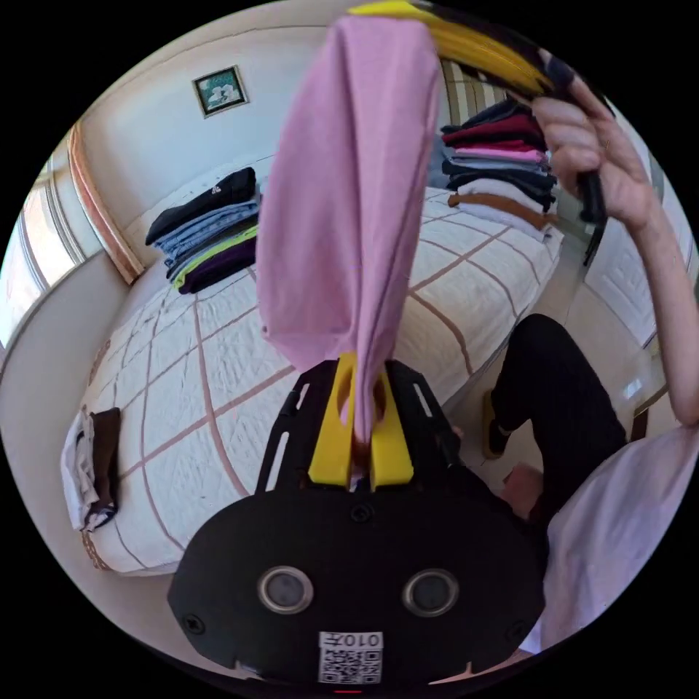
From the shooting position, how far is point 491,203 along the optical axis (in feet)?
1.467

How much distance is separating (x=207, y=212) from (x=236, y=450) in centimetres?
59.1

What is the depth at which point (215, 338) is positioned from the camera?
345 millimetres

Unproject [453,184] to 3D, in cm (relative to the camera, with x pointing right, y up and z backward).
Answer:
(35.9, 60.4, -50.8)

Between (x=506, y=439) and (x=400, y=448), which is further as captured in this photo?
(x=506, y=439)

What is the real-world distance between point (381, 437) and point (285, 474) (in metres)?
0.038

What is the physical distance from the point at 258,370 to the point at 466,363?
313 mm

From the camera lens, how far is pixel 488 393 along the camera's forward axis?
0.759 meters

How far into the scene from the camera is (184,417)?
245 mm

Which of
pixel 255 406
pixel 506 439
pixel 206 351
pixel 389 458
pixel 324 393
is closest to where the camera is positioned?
pixel 389 458

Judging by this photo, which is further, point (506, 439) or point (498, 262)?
point (506, 439)

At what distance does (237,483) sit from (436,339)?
0.322 metres

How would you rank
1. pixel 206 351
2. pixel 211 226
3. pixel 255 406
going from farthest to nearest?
pixel 211 226 → pixel 206 351 → pixel 255 406

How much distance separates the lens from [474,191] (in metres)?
0.460

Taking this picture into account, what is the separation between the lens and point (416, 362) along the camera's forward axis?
262mm

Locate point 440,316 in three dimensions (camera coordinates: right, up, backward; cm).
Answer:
(13.4, 6.1, -28.8)

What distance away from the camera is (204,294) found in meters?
0.486

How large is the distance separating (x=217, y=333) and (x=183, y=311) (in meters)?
0.243

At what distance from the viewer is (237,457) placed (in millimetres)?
209

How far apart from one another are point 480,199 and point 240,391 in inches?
32.76

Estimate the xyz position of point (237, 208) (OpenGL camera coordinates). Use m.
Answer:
(-0.317, 0.410, -0.424)

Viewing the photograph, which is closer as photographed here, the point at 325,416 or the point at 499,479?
the point at 325,416

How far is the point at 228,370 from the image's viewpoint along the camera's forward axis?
0.944 feet
